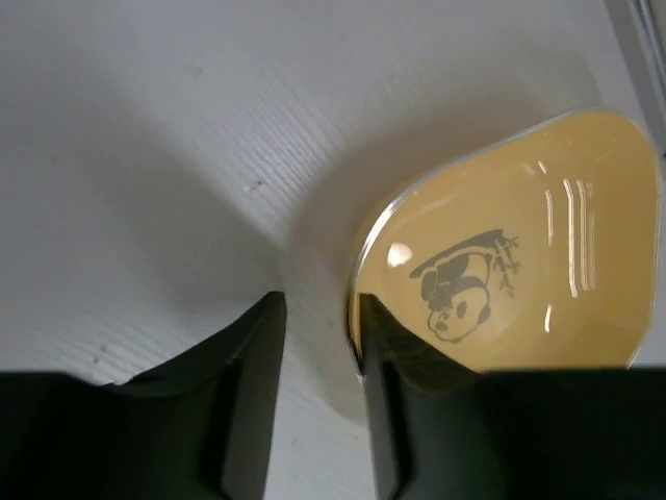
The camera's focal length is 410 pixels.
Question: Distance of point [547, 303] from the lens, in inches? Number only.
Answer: 8

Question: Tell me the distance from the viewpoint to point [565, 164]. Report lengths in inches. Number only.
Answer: 7

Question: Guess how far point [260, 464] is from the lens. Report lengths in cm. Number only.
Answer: 11

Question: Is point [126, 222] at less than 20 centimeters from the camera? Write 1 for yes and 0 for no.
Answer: 1

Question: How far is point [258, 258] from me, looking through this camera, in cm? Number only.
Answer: 14

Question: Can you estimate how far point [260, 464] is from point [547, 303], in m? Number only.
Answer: 0.15

